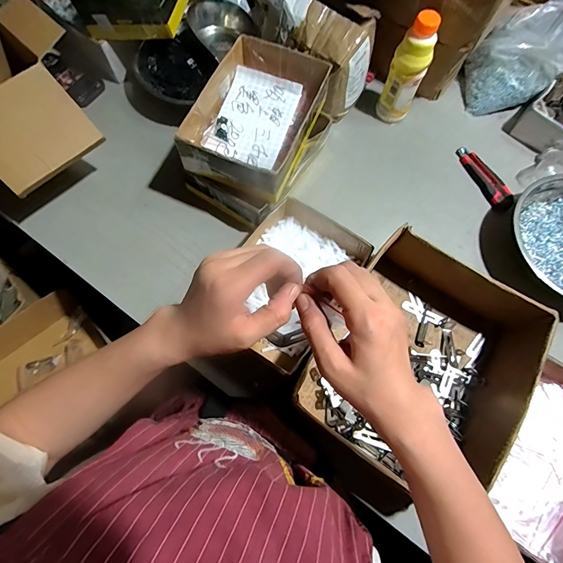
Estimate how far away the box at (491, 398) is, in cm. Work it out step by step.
Edge pixels: (308, 361), (499, 472)
Actual size across the line of sight ≈ 33.0 cm
Apparent size = √((499 - 308)² + (472 - 361)²) = 221 px
Focal length ≈ 330 px
Depth = focal length · actual size / apparent size = 330 · 33.0 / 221 = 49.3 cm
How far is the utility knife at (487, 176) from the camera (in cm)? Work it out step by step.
Edge pixels: (463, 147), (507, 209)
Actual size across the line of sight ≈ 15.5 cm
Apparent size = √((507 - 463)² + (209 - 147)²) = 76 px
Depth = focal length · actual size / apparent size = 330 · 15.5 / 76 = 67.3 cm
